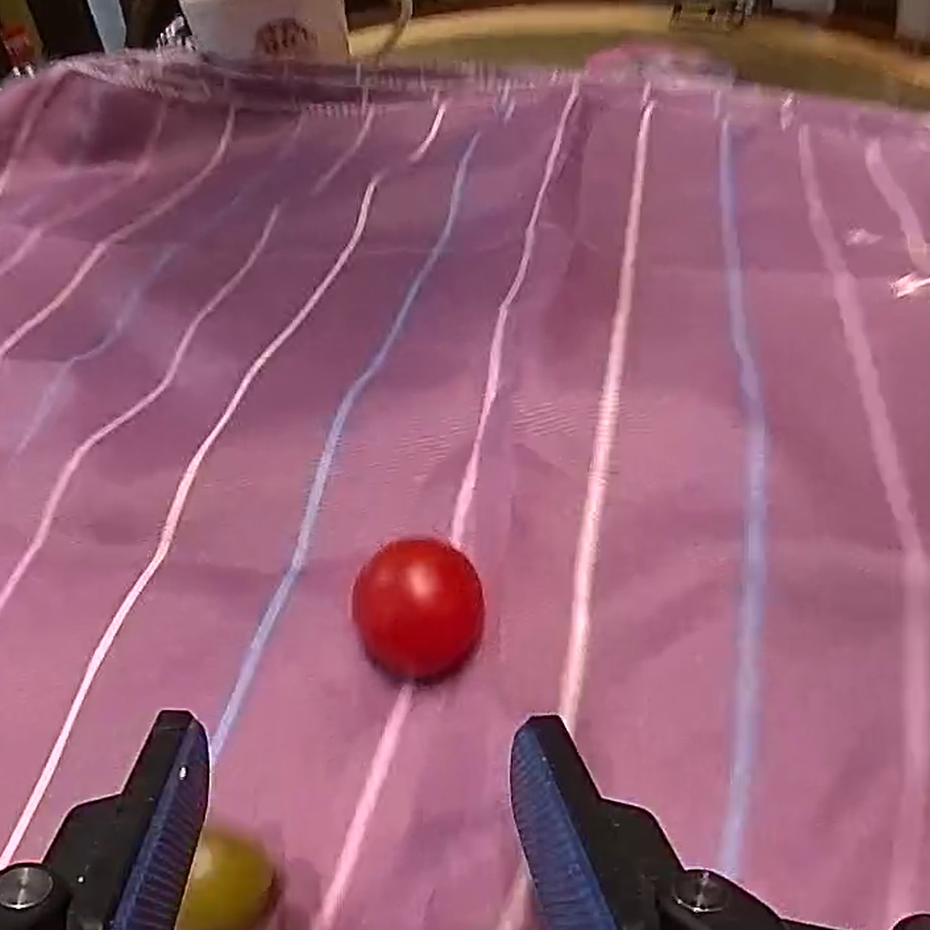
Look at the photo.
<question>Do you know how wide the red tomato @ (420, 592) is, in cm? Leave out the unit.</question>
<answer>3</answer>
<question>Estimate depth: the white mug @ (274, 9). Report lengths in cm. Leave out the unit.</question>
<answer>40</answer>
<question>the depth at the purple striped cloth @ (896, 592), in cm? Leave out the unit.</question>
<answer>16</answer>
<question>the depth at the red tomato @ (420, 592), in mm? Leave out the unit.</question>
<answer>183</answer>
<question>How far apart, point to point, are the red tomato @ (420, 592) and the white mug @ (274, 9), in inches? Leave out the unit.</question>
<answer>15</answer>
